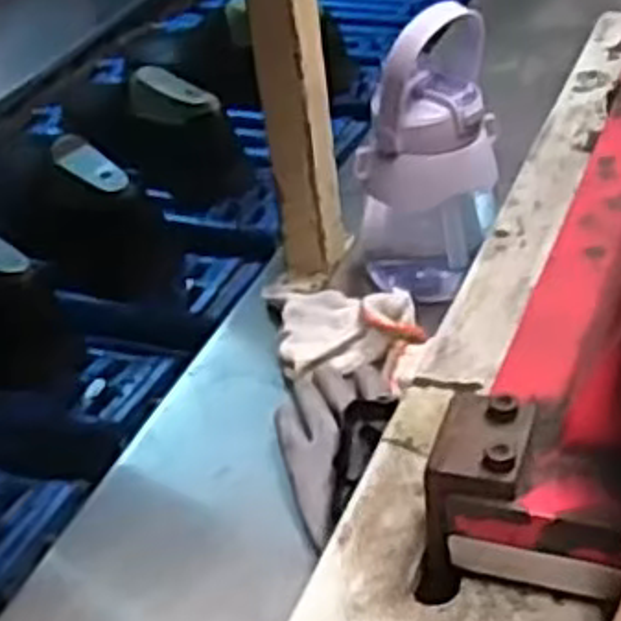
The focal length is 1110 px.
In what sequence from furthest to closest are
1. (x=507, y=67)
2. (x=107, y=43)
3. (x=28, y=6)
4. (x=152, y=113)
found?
(x=28, y=6) → (x=107, y=43) → (x=507, y=67) → (x=152, y=113)

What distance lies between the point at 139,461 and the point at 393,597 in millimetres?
353

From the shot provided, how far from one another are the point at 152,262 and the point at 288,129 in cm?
21.0

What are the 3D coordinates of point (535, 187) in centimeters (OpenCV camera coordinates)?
(14.6, -8.0, 71.4)

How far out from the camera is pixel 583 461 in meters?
0.43

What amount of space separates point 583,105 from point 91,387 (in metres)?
0.43

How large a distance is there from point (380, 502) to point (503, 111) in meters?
0.77

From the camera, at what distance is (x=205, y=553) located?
2.297ft

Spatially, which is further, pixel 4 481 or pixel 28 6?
pixel 28 6

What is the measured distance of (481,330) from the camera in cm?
59.5

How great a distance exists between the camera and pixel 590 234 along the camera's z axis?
0.58 meters

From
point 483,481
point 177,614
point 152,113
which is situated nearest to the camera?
point 483,481

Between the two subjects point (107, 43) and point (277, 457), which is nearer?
point (277, 457)

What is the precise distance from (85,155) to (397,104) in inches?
12.69

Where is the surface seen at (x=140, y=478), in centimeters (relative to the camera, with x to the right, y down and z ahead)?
(-11.2, 11.1, 76.3)

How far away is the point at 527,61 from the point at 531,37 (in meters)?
0.06

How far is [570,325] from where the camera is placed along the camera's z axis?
20.25 inches

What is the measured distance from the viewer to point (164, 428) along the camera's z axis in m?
0.80

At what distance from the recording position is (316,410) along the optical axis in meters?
0.76

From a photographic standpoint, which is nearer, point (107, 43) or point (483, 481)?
point (483, 481)

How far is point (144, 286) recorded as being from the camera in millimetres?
993

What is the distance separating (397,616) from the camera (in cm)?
44.9

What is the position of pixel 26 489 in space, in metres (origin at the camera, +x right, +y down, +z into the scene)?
(-0.196, 0.123, 0.805)
